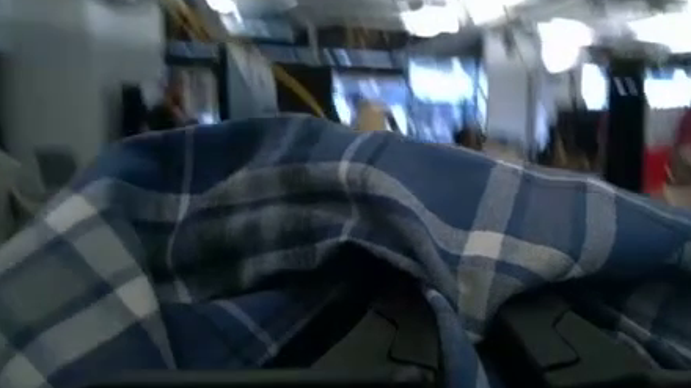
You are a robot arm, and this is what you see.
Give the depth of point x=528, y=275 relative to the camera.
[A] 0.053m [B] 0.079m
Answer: B
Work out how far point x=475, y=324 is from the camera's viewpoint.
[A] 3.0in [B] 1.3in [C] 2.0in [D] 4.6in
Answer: A
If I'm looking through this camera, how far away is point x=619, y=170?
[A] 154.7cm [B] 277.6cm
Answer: A
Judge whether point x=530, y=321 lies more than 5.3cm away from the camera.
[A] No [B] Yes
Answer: B
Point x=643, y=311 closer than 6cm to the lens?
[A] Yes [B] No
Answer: B
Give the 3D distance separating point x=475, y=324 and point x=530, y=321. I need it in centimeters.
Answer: 1.0cm
